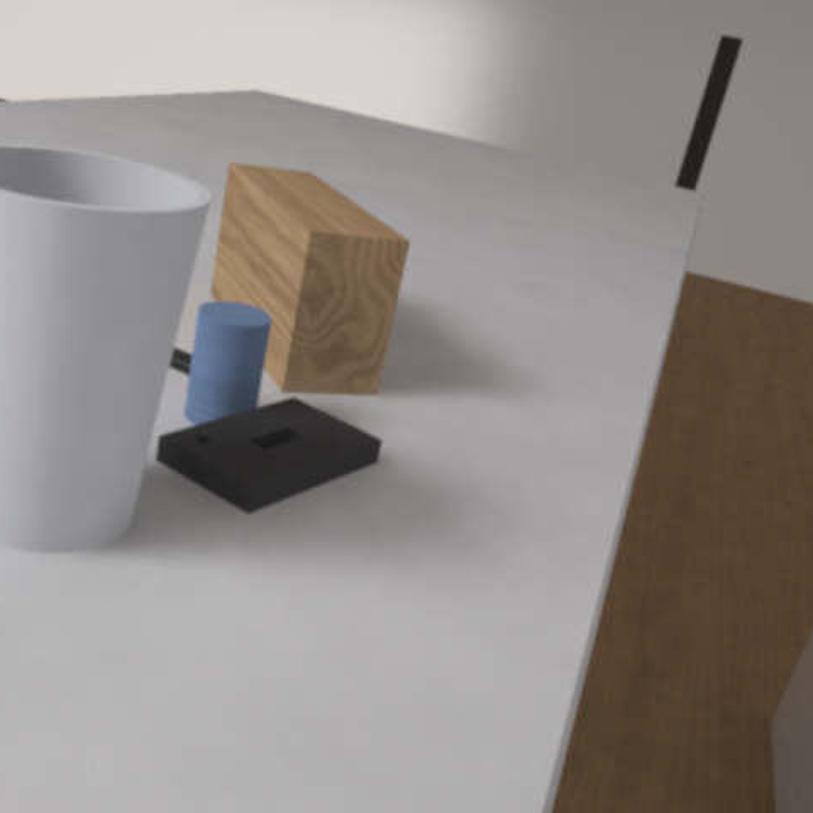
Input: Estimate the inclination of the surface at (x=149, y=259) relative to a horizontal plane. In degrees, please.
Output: about 84 deg
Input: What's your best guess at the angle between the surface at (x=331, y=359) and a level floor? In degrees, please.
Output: about 90 deg
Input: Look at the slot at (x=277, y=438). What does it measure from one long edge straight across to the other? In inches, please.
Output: about 0.3 inches
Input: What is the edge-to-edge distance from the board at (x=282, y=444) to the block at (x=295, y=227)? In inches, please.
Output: about 1.0 inches
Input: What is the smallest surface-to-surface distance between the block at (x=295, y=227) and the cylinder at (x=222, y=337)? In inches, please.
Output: about 1.1 inches
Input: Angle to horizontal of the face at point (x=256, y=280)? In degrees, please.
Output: about 90 deg
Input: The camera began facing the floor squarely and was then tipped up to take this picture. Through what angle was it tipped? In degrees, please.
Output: about 69 deg
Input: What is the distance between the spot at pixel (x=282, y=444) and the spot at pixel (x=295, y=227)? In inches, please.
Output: about 4.1 inches
